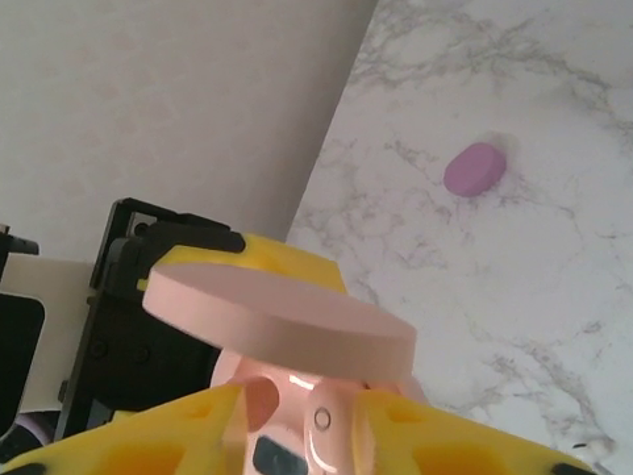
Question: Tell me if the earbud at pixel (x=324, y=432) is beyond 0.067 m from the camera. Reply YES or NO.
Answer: YES.

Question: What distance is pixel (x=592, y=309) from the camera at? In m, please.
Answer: Approx. 0.400 m.

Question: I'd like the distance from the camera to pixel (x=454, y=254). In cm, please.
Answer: Approx. 52.0 cm.

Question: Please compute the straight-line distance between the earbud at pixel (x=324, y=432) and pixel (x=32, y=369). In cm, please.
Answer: Approx. 10.6 cm.

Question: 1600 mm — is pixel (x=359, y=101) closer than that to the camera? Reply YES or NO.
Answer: YES.

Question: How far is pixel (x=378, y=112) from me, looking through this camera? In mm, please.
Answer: Approx. 677 mm.

